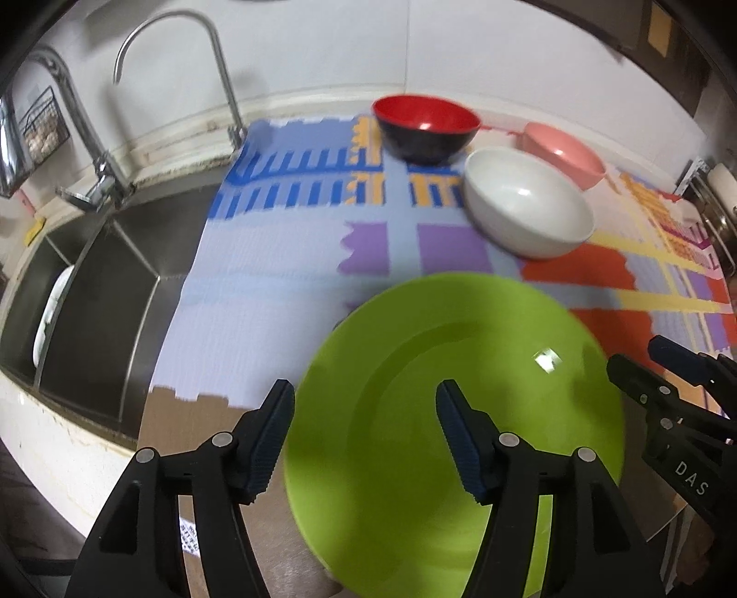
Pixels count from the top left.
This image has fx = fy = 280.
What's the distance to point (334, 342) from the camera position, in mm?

152 mm

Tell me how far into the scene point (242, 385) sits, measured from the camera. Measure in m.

0.16 m

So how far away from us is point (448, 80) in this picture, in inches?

11 in

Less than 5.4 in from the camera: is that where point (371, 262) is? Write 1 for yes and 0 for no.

0

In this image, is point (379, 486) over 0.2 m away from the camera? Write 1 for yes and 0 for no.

0

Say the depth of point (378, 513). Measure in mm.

115 mm

